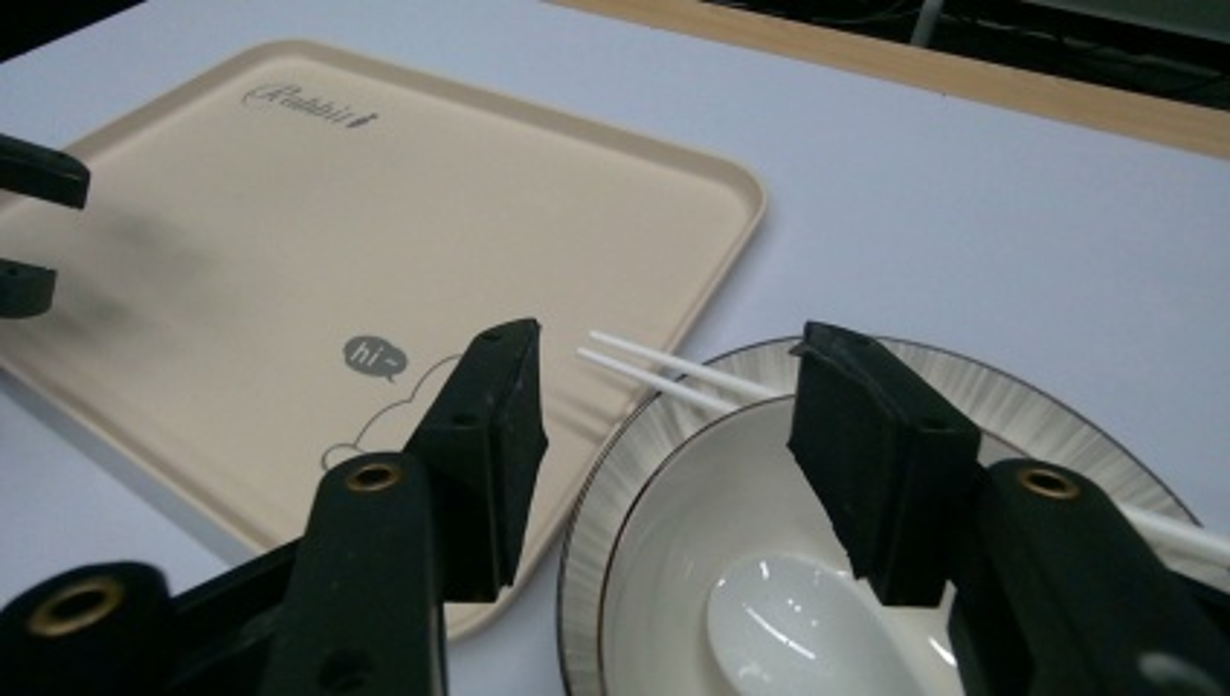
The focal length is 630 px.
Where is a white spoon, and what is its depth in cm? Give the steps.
Pixel: (784, 622)
Edges: (706, 624), (883, 624)
Apparent size = 883 - 706 = 177 px
Physical size ≈ 5.2 cm
Distance from the camera = focal length · physical size / apparent size = 630 · 5.2 / 177 = 18.5 cm
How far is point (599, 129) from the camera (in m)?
0.35
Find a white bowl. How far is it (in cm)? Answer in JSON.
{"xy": [697, 491], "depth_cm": 16.2}
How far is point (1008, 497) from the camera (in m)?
0.07
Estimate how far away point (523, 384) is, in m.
0.09
